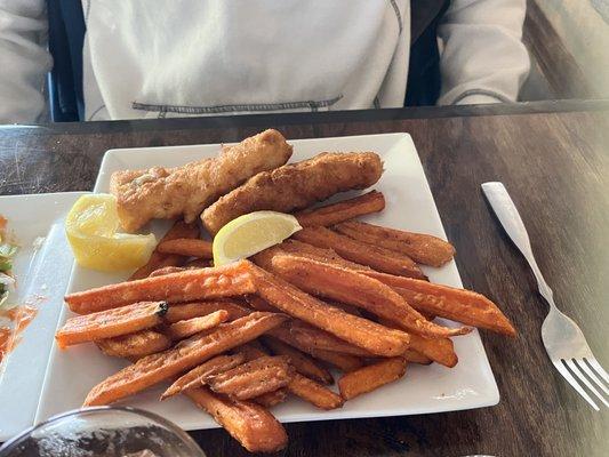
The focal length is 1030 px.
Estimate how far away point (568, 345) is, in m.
0.647
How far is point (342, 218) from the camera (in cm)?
72.2
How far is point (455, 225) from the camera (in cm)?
74.7
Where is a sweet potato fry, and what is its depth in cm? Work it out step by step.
Location: (181, 357)
Edge pixels: (85, 400), (283, 315)
Size in pixels = √((283 - 85)² + (400 - 315)²) = 215 px
True size ≈ 12.6 cm
Distance from the camera = focal length × true size / size in pixels = 1030 × 12.6 / 215 = 60.4 cm
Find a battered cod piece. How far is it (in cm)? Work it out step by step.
Location: (194, 181)
Edge pixels: (119, 208), (290, 146)
Size in pixels = √((290 - 119)² + (208 - 146)²) = 182 px
True size ≈ 12.9 cm
Distance from the camera = focal length × true size / size in pixels = 1030 × 12.9 / 182 = 73.0 cm
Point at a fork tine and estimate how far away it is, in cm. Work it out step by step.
Location: (574, 383)
Edge pixels: (553, 360), (598, 410)
Size in pixels = √((598 - 553)² + (410 - 360)²) = 67 px
True size ≈ 4.1 cm
Distance from the camera = focal length × true size / size in pixels = 1030 × 4.1 / 67 = 63.0 cm
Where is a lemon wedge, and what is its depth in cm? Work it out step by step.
Location: (104, 237)
Edge pixels: (71, 209), (141, 265)
Size in pixels = √((141 - 71)² + (265 - 209)²) = 90 px
True size ≈ 6.0 cm
Distance from the camera = focal length × true size / size in pixels = 1030 × 6.0 / 90 = 68.7 cm
